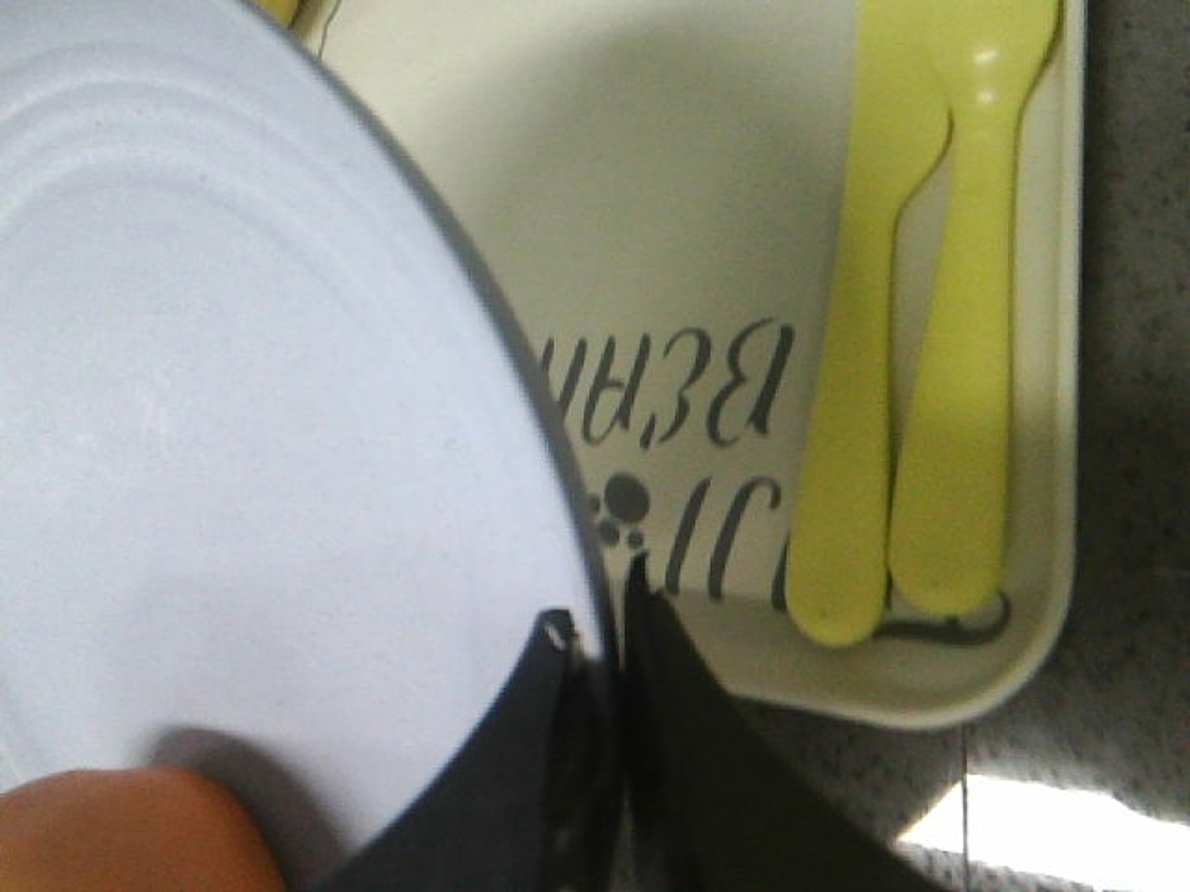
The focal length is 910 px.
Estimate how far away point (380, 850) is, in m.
0.067
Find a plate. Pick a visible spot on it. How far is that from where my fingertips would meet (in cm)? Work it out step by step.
Where the fingertips would meet: pixel (612, 675), depth ≈ 11.7 cm
Plate: pixel (290, 530), depth ≈ 14.6 cm
Forward = object depth - fingertip depth = 14.6 - 11.7 = 2.9 cm
Right of the fingertips ≈ -5.0 cm
Down from the fingertips ≈ -1.5 cm
Total distance = sqrt(forward^2 + right^2 + down^2) = sqrt(2.9^2 + (-5.0)^2 + (-1.5)^2) = 6.0 cm
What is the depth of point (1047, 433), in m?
0.181
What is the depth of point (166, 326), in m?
0.151
